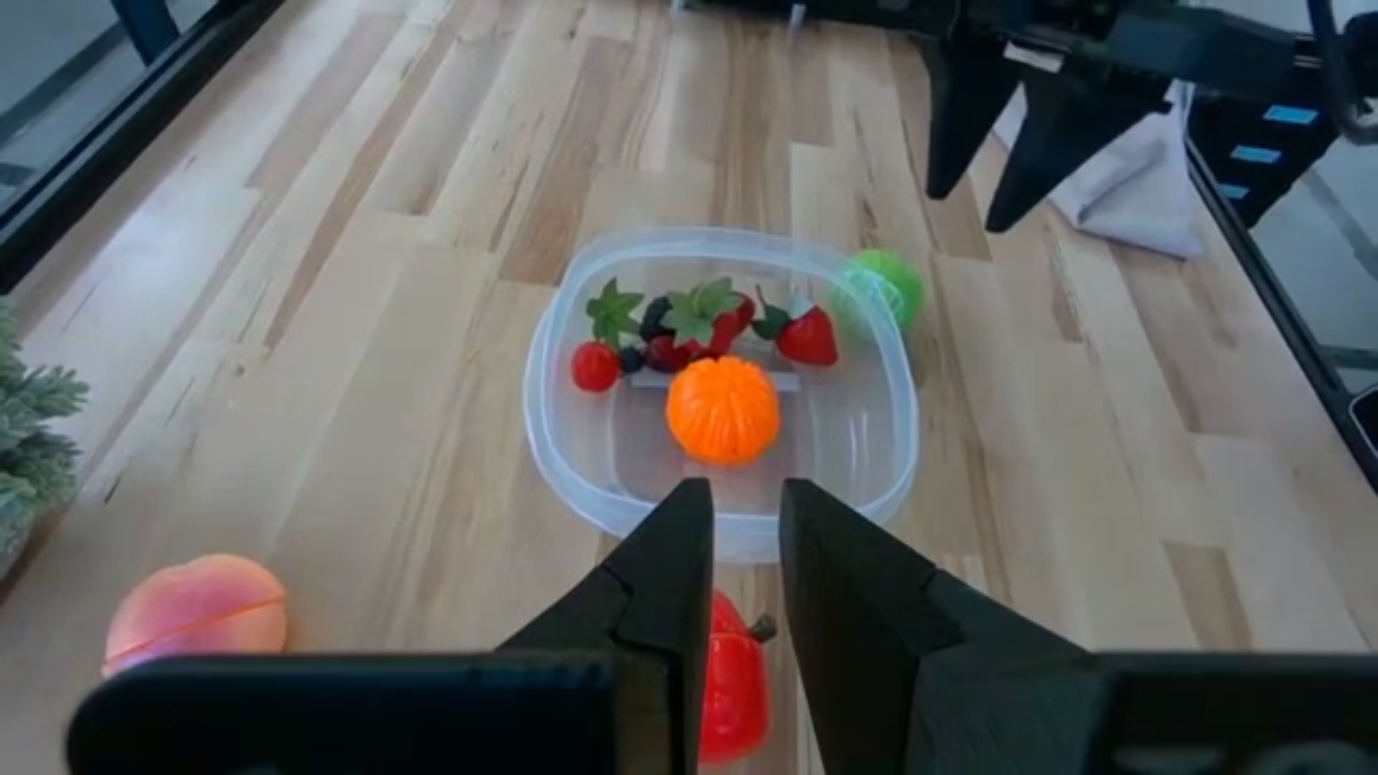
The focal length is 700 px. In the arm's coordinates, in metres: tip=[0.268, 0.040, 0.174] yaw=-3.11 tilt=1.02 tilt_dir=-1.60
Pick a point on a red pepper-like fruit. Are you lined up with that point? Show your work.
Red pepper-like fruit: at (735, 681)
Spot straight below the gripper: (673, 764)
Gap right in the picture: about 0.018 m
Gap up in the picture: about 0.019 m
Picture right, in the arm's axes = (cos(yaw), sin(yaw)) = (cos(-3.11), sin(-3.11)) = (-1.000, -0.032)
Picture up, in the arm's axes = (-sin(yaw), cos(yaw)) = (0.032, -1.000)
Move = gap right * picture right + gap up * picture up = 0.018 * (-1.000, -0.032) + 0.019 * (0.032, -1.000) = (-0.017, -0.020) m
Target = tip + move = (0.268, 0.040) + (-0.017, -0.020) = (0.251, 0.020) m
Distance to move = sqrt((-0.017)^2 + (-0.020)^2) = 0.026 m
Lined up (within 0.02 m)? 0.026 >= 0.02, so no
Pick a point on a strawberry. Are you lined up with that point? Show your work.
Strawberry: at (802, 334)
Spot straight below the gripper: (673, 764)
Gap right in the picture: about 0.059 m
Gap up in the picture: about 0.194 m
Picture right, in the arm's axes = (cos(yaw), sin(yaw)) = (cos(-3.11), sin(-3.11)) = (-1.000, -0.032)
Picture up, in the arm's axes = (-sin(yaw), cos(yaw)) = (0.032, -1.000)
Move = gap right * picture right + gap up * picture up = 0.059 * (-1.000, -0.032) + 0.194 * (0.032, -1.000) = (-0.053, -0.196) m
Target = tip + move = (0.268, 0.040) + (-0.053, -0.196) = (0.215, -0.156) m
Distance to move = sqrt((-0.053)^2 + (-0.196)^2) = 0.203 m
Lined up (within 0.02 m)? 0.203 >= 0.02, so no
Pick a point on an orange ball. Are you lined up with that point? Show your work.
Orange ball: at (207, 606)
Spot straight below the gripper: (673, 764)
Gap right in the picture: about -0.165 m
Gap up in the picture: about 0.037 m
Picture right, in the arm's axes = (cos(yaw), sin(yaw)) = (cos(-3.11), sin(-3.11)) = (-1.000, -0.032)
Picture up, in the arm's axes = (-sin(yaw), cos(yaw)) = (0.032, -1.000)
Move = gap right * picture right + gap up * picture up = -0.165 * (-1.000, -0.032) + 0.037 * (0.032, -1.000) = (0.166, -0.032) m
Target = tip + move = (0.268, 0.040) + (0.166, -0.032) = (0.434, 0.008) m
Distance to move = sqrt(0.166^2 + (-0.032)^2) = 0.169 m
Lined up (within 0.02 m)? 0.169 >= 0.02, so no
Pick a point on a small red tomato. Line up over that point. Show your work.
Small red tomato: at (595, 367)
Spot straight below the gripper: (673, 764)
Gap right in the picture: about -0.045 m
Gap up in the picture: about 0.170 m
Picture right, in the arm's axes = (cos(yaw), sin(yaw)) = (cos(-3.11), sin(-3.11)) = (-1.000, -0.032)
Picture up, in the arm's axes = (-sin(yaw), cos(yaw)) = (0.032, -1.000)
Move = gap right * picture right + gap up * picture up = -0.045 * (-1.000, -0.032) + 0.170 * (0.032, -1.000) = (0.050, -0.169) m
Target = tip + move = (0.268, 0.040) + (0.050, -0.169) = (0.318, -0.129) m
Distance to move = sqrt(0.050^2 + (-0.169)^2) = 0.176 m
Lined up before the move (within 0.02 m)? 0.176 >= 0.02, so no
